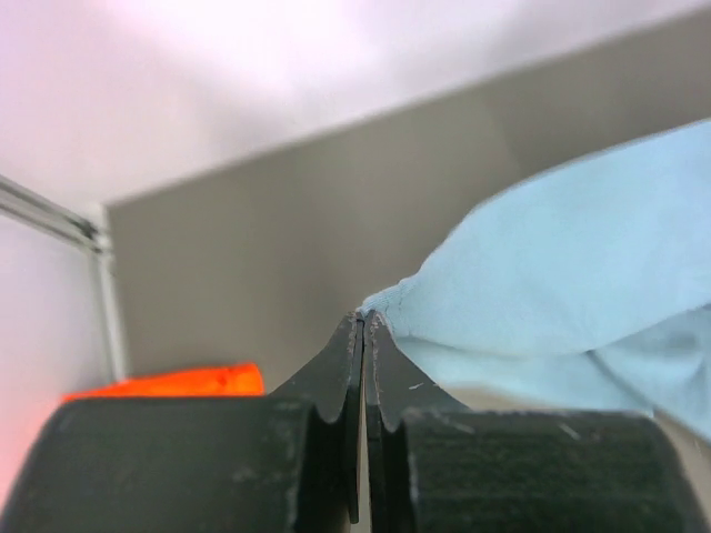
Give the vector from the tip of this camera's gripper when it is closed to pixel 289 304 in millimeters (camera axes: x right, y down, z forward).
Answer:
(-90, 28, 393)

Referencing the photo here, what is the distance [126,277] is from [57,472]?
0.62 metres

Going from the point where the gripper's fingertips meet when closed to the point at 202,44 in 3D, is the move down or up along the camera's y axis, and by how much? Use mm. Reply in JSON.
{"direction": "up", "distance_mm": 235}

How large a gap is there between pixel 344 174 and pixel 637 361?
0.40 meters

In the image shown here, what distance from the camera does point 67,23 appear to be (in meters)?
0.36

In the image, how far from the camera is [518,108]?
0.59m

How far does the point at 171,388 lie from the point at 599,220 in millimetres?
470

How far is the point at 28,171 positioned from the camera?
0.50 meters

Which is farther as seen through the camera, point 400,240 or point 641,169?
point 400,240

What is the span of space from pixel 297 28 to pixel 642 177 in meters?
0.35

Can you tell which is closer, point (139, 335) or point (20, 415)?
point (20, 415)

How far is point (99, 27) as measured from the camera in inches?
14.54

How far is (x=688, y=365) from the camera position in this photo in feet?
1.42

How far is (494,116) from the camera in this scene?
23.24 inches

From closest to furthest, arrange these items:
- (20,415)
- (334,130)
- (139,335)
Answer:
(20,415) < (139,335) < (334,130)

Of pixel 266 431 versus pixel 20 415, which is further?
pixel 20 415

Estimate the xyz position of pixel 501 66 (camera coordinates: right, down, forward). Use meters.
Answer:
(0.193, -0.277, 0.592)

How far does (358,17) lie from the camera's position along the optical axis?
1.457 ft

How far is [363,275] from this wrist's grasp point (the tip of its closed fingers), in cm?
39.4

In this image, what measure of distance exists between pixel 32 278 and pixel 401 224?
456 mm

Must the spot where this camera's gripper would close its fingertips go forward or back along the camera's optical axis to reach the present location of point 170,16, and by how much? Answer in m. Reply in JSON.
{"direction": "forward", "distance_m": 0.232}

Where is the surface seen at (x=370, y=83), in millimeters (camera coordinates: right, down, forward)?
(12, -231, 544)

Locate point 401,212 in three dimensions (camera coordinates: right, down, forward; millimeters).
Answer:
(52, -71, 562)

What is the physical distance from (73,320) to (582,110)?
73.4cm

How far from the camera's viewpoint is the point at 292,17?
1.380ft

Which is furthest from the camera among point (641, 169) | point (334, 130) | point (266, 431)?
point (334, 130)

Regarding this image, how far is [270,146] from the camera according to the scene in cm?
59.5
